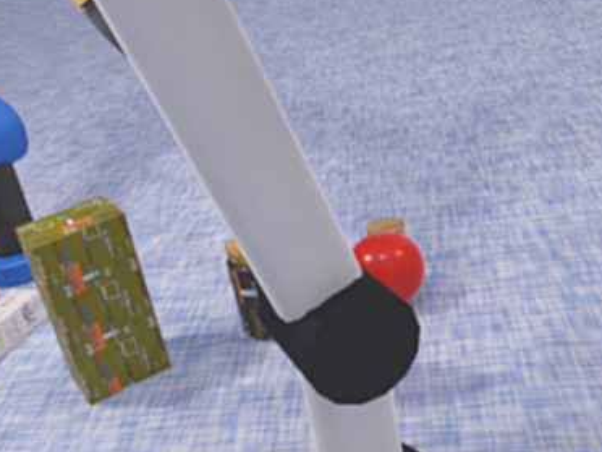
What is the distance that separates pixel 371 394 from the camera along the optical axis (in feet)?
1.631

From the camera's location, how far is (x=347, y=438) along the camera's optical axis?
52.5 centimetres

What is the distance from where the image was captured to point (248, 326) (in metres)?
0.833

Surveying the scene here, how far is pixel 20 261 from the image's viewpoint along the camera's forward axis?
1056 mm

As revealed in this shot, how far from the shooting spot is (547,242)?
0.921 m

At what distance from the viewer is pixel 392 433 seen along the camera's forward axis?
0.541 metres

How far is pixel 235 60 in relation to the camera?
0.406 metres

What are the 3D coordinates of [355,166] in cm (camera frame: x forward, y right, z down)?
(124.1, 8.4, -9.3)

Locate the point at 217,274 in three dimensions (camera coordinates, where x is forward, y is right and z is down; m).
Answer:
(0.994, -0.106, 0.062)

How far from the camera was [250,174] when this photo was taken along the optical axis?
0.428m

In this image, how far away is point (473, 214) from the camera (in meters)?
1.018

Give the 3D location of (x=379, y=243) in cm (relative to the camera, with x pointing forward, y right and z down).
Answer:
(82.6, 8.2, 1.9)
